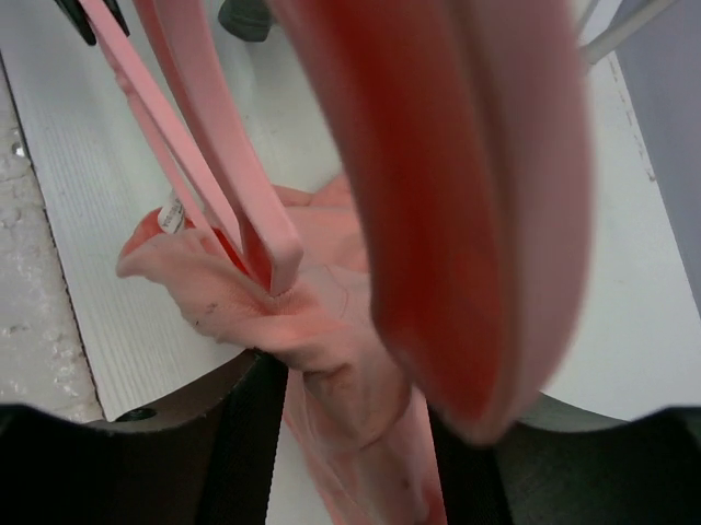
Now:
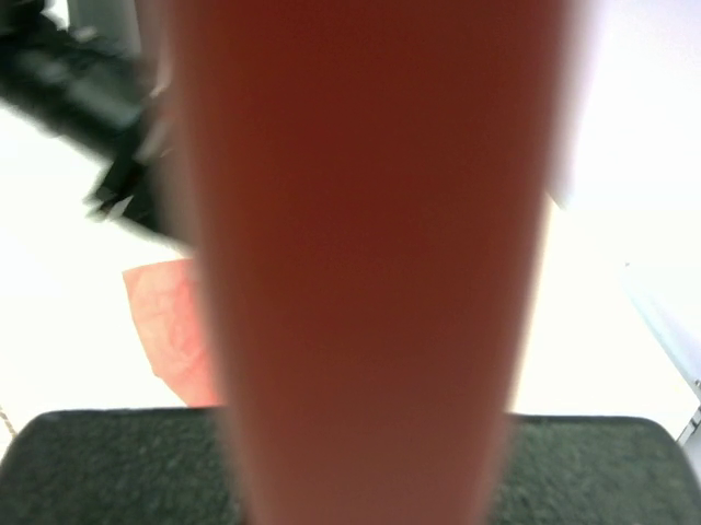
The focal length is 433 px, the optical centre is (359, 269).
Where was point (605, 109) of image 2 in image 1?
out of view
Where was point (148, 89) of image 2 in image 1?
out of view
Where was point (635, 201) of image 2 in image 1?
out of view
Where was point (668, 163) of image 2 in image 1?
out of view
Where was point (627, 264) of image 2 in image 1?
out of view
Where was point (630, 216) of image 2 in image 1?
out of view
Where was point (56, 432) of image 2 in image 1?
on the gripper
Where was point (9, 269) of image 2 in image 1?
[99, 144]
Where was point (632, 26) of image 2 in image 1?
out of view
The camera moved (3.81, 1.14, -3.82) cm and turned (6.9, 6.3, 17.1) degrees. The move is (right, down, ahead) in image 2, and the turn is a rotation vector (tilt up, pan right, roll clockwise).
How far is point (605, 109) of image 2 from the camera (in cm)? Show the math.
In image 1: out of view, so can't triangulate
Depth by eye ≈ 58.1 cm
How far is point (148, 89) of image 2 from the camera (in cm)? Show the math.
In image 1: out of view, so can't triangulate
Depth by eye ≈ 24.2 cm
